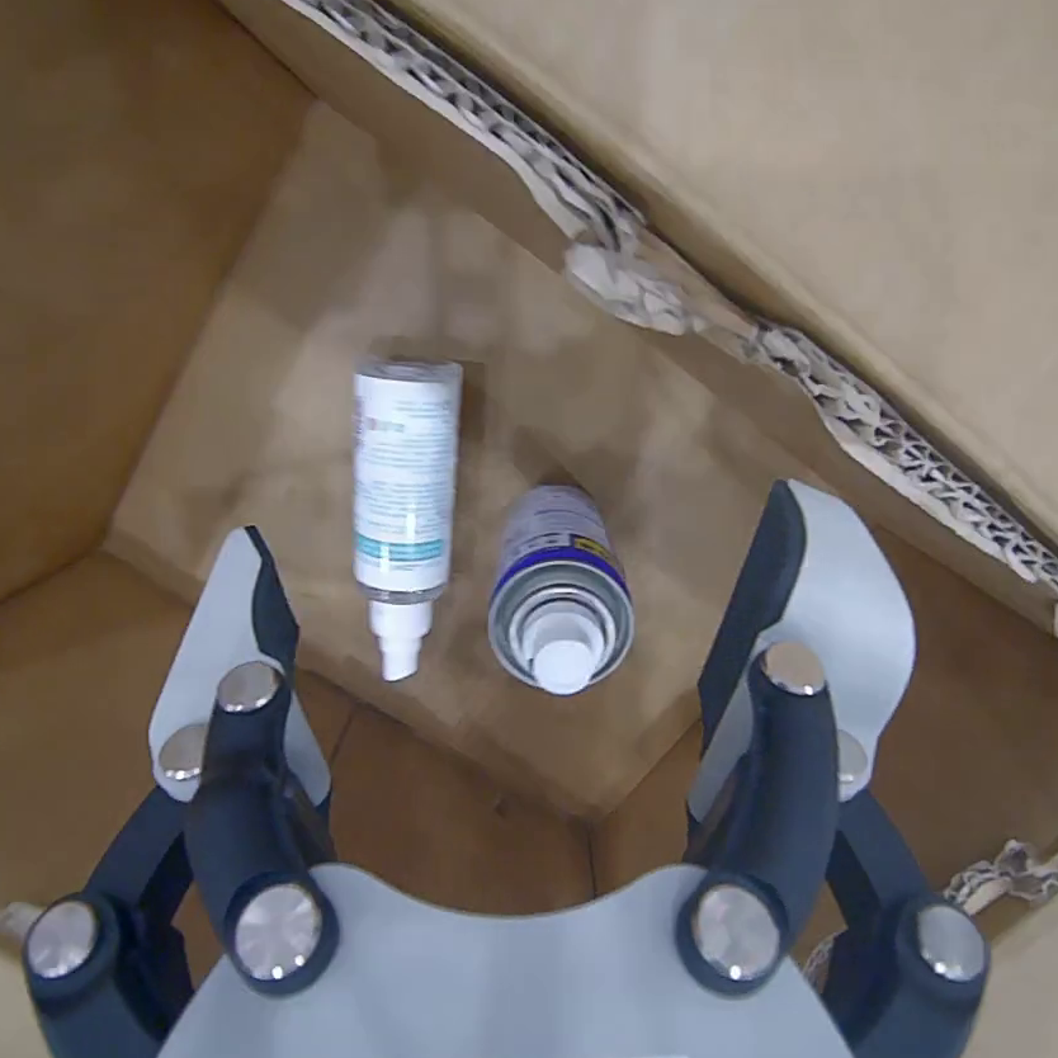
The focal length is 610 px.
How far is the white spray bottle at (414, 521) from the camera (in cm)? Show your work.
True span ≈ 3.9 cm
Edge pixels: (353, 520), (453, 522)
Span in pixels = √((453 - 353)² + (522 - 520)²) = 100 px
Depth = focal length × true span / span in pixels = 610 × 3.9 / 100 = 23.8 cm
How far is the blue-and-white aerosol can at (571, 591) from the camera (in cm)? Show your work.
True span ≈ 4.2 cm
Edge pixels: (495, 579), (631, 602)
Span in pixels = √((631 - 495)² + (602 - 579)²) = 138 px
Depth = focal length × true span / span in pixels = 610 × 4.2 / 138 = 18.6 cm
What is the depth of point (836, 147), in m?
0.091
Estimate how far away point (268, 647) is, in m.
0.099
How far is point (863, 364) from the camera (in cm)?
10.4
